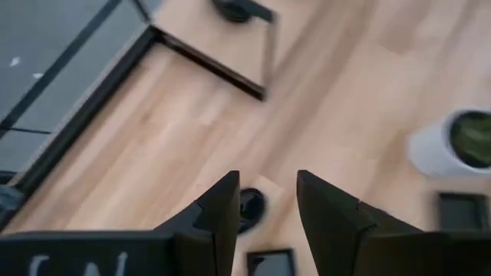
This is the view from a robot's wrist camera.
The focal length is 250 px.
the square plate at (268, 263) depth	0.31 m.
